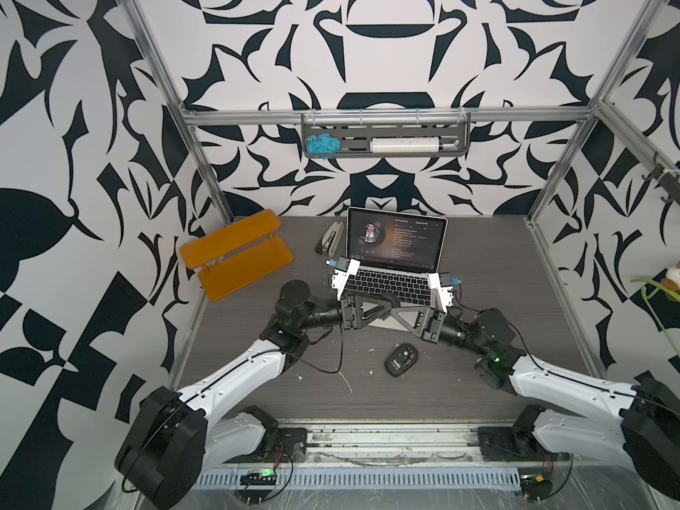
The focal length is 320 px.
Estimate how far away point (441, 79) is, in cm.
87.6
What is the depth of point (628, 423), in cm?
42.6
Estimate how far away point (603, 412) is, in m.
0.46
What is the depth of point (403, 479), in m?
0.71
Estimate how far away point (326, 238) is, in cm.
111.8
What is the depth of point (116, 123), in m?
0.72
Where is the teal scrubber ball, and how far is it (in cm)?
(325, 144), 92.0 cm
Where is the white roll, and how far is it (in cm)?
(406, 144), 90.9 cm
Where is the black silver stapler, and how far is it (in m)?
(330, 243), 1.103 m
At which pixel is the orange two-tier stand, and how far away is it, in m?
(230, 256), 1.091 m
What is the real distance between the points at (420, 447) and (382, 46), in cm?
98.7
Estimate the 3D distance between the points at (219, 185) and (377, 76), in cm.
65.7
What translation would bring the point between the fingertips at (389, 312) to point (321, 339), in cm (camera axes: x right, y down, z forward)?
-14.2, 5.9, 0.7
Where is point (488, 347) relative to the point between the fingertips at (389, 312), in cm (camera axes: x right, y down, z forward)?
17.9, 5.2, -7.3
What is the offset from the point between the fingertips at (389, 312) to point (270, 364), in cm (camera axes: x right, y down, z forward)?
-21.5, 6.7, -11.8
